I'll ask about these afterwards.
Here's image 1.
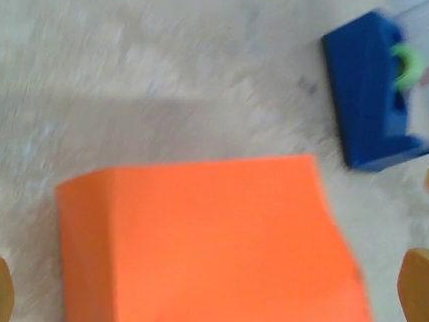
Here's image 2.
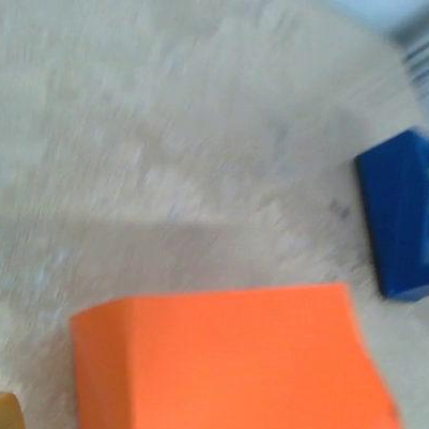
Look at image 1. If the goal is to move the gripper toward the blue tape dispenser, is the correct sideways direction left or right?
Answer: right
